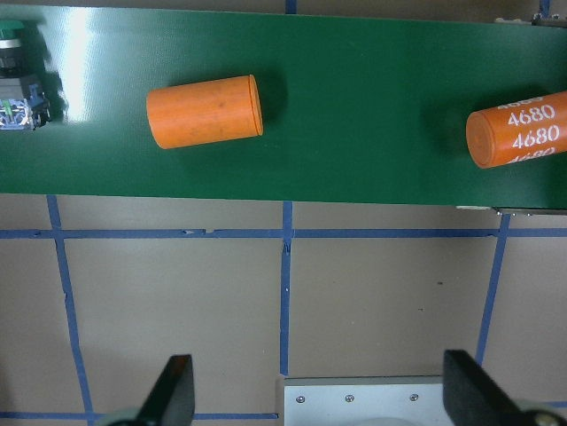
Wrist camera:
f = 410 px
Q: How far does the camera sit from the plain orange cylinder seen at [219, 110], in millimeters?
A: ~298 millimeters.
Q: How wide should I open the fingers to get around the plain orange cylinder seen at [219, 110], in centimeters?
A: ~4.4 centimeters.
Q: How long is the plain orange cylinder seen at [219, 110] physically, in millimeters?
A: ~82 millimeters.
